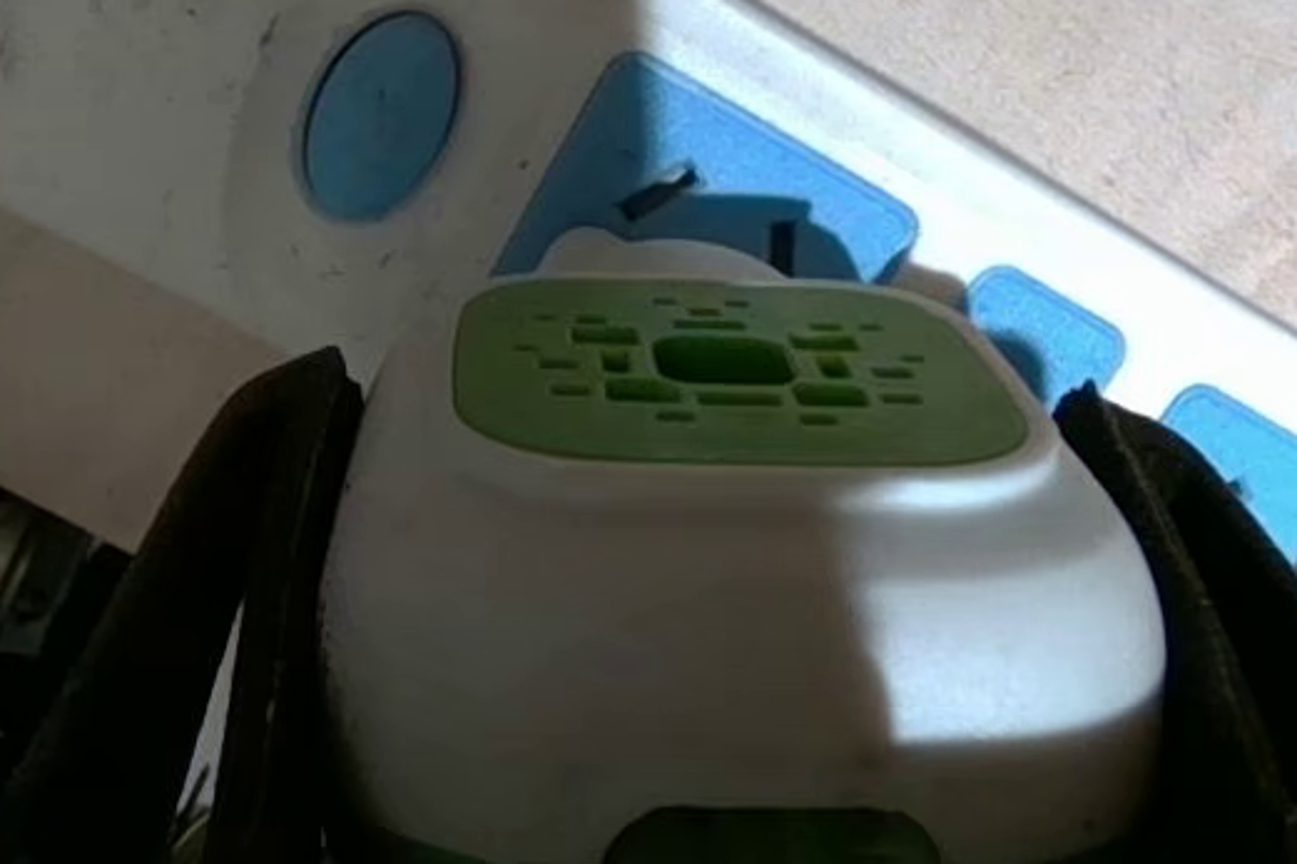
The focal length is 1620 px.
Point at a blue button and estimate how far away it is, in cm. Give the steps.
Position in the image: (382, 115)
Endpoints: (353, 223), (405, 12)
Size in the image = sqrt((405 - 353)^2 + (223 - 12)^2) = 217 px
Physical size ≈ 2.1 cm
Depth = focal length * physical size / size in the image = 1620 * 2.1 / 217 = 15.7 cm
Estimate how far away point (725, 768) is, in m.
0.084
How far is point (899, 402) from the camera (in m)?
0.098
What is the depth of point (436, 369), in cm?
9.8
